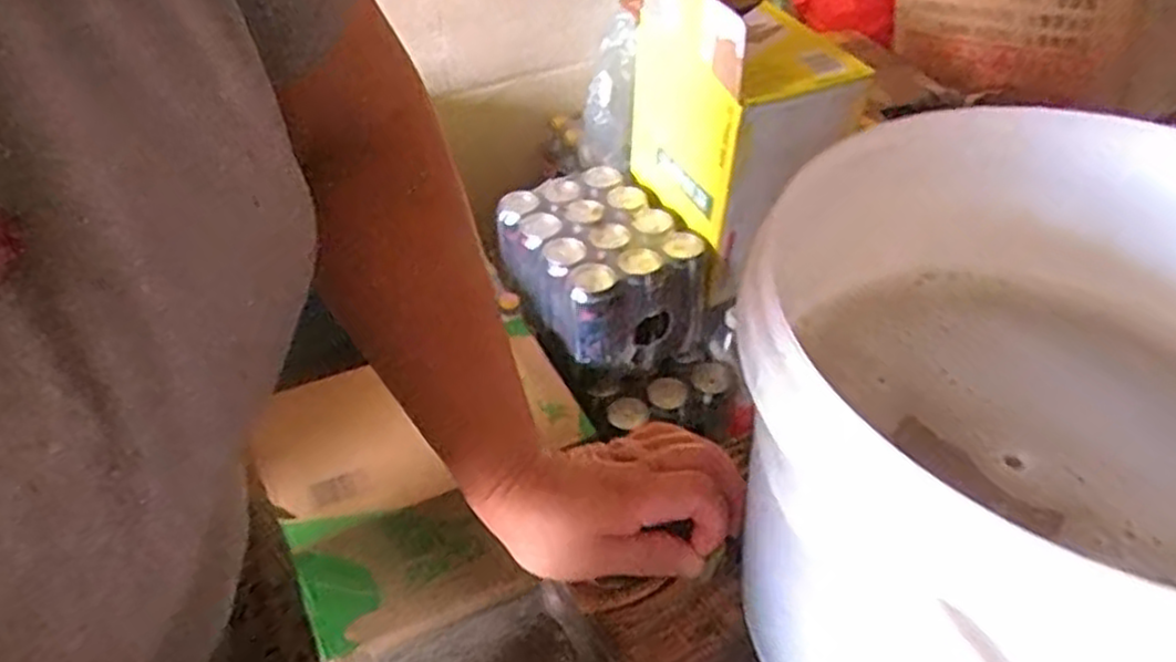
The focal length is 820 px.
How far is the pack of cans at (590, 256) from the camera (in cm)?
113.0
